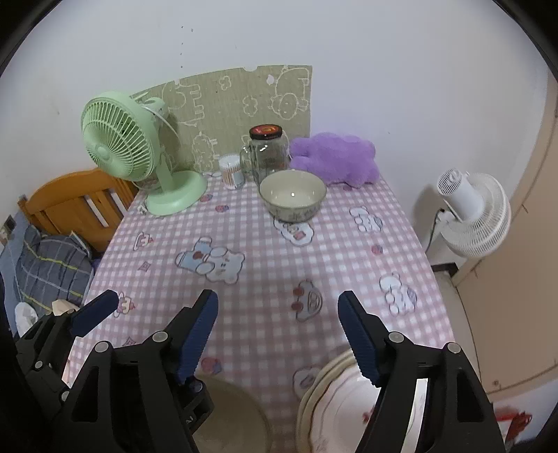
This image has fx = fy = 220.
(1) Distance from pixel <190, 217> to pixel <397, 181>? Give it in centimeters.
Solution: ~62.1 cm
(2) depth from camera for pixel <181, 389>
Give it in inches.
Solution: ~2.5 in
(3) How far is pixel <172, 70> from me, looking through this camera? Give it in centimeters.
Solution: ~34.5 cm
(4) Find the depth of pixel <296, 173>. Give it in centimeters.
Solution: ~43.0 cm
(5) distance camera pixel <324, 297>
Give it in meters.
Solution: ~0.320 m
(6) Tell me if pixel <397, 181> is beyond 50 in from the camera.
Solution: no
